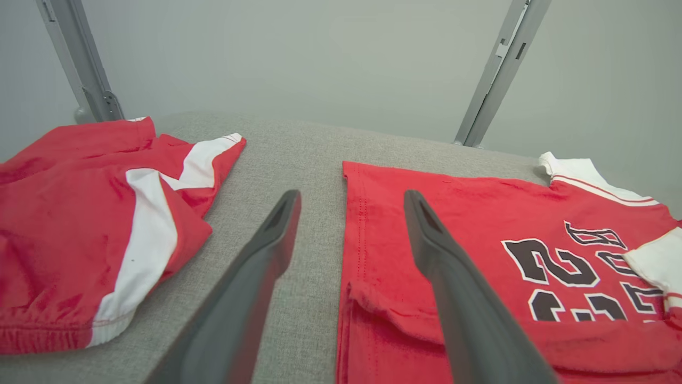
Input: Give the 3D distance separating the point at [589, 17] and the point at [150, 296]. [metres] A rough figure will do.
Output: 0.84 m.
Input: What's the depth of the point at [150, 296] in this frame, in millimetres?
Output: 167 mm.
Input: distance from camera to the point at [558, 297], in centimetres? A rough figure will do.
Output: 19 cm.
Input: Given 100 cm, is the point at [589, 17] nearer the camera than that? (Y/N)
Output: Y.
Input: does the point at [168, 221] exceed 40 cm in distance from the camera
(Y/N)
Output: N.
